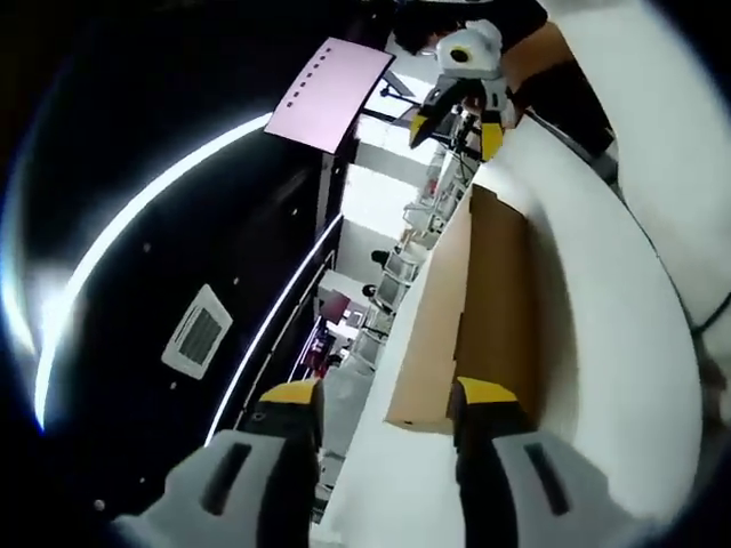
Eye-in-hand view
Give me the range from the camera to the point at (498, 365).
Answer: Around 157 mm.
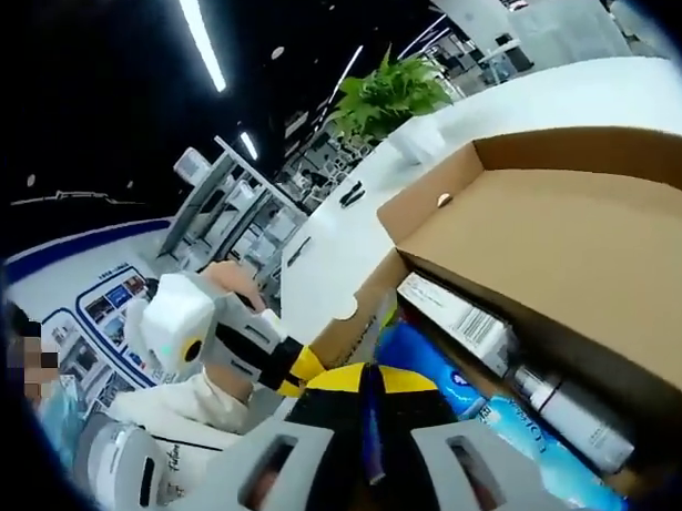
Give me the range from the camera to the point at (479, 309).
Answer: Around 133 mm.
